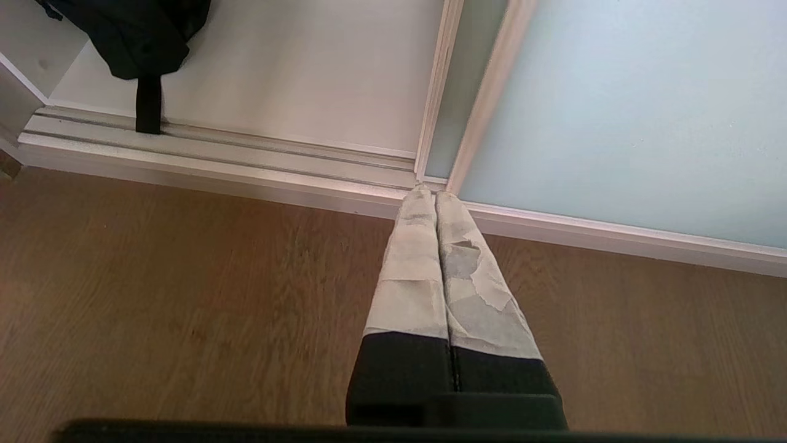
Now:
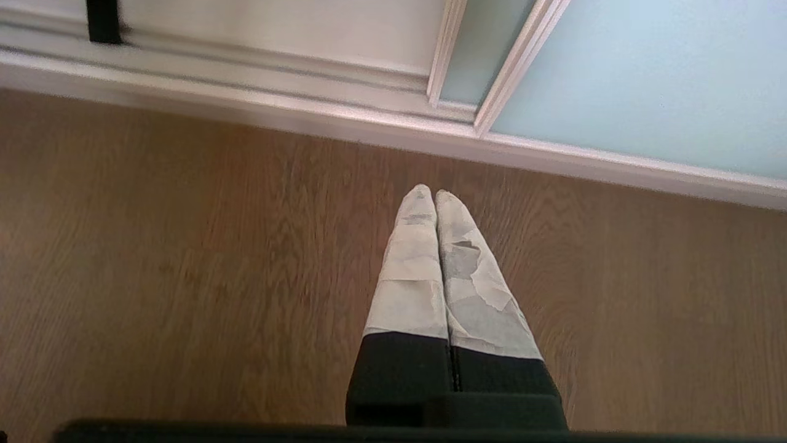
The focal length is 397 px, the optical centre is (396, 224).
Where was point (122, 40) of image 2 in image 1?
[161, 131]
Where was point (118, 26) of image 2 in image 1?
[160, 121]
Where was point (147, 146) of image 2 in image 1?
[169, 217]
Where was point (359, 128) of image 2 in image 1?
[356, 201]
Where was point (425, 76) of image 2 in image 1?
[413, 157]
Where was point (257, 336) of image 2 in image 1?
[256, 391]
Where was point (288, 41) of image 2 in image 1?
[298, 131]
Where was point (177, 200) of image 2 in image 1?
[191, 264]
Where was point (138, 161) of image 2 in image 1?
[159, 230]
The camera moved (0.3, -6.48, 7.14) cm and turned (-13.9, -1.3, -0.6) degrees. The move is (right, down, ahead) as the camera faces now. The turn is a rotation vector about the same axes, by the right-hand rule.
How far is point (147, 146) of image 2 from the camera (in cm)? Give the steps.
Match in image 1: (169, 217)
Lens distortion: small
With the camera's turn undone = (169, 217) rotated by (13.9, 1.3, 0.6) degrees = (174, 117)
Shift in y = 117 − 146 = -29 px
Pixels from centre = 117 − 224 = -107 px
Depth = (focal length × move down − pixels from centre × move ahead) ÷ shift = (397 × (-6.48) − (-107) × 7.14) ÷ (-29) = (-2572.56 − (-763.98)) ÷ (-29) = -1808.58 ÷ (-29) = 62.4 cm
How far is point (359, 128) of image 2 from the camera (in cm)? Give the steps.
Match in image 1: (356, 201)
Lens distortion: small
With the camera's turn undone = (356, 201) rotated by (13.9, 1.3, 0.6) degrees = (364, 101)
Shift in y = 101 − 128 = -27 px
Pixels from centre = 101 − 224 = -123 px
Depth = (focal length × move down − pixels from centre × move ahead) ÷ shift = (397 × (-6.48) − (-123) × 7.14) ÷ (-27) = (-2572.56 − (-878.22)) ÷ (-27) = -1694.34 ÷ (-27) = 62.8 cm
